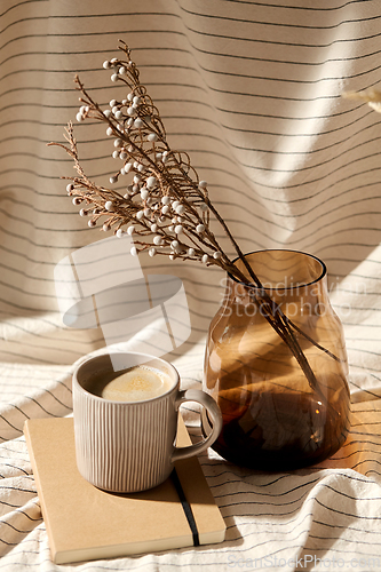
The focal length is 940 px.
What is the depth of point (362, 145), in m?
1.01
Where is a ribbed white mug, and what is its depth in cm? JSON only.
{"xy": [132, 428], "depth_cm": 71.3}
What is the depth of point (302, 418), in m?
0.76
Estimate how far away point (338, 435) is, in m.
0.79
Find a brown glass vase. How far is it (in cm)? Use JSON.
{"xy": [279, 365], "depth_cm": 76.2}
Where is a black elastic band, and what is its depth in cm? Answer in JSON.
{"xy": [185, 507], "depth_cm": 73.8}
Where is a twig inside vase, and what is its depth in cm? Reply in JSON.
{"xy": [160, 197], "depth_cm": 72.1}
